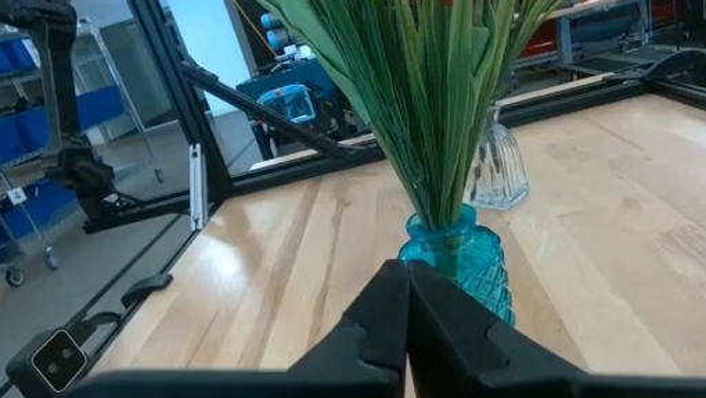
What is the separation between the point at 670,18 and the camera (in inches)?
141.06

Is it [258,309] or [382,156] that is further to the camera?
[382,156]

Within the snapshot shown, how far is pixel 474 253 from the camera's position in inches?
8.40

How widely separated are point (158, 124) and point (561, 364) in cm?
546.4

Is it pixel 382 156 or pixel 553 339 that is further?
pixel 382 156

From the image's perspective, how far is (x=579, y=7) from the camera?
2750 millimetres

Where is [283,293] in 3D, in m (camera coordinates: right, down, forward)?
(-0.071, 0.096, 0.459)

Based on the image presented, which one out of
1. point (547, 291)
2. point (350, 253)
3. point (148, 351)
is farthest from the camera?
point (350, 253)

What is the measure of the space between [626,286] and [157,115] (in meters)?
5.253

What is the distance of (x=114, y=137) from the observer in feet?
16.540

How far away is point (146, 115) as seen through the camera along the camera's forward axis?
4.940 metres

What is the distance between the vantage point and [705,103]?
57.5 cm

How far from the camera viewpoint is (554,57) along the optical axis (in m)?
3.656

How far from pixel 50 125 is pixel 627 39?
4.070 m

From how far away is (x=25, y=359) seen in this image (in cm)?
38.4

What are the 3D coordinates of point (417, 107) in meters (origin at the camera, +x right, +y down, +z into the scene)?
(0.027, -0.039, 0.190)

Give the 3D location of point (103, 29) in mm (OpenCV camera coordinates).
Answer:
(-2562, -1732, 4653)

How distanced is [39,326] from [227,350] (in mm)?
2795

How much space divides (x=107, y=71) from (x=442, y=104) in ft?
17.315

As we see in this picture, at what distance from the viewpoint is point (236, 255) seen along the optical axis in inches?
22.61

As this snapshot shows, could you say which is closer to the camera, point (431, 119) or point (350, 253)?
point (431, 119)

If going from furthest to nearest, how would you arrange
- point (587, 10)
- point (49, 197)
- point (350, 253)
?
point (49, 197) > point (587, 10) > point (350, 253)

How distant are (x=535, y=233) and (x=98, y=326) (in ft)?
1.502
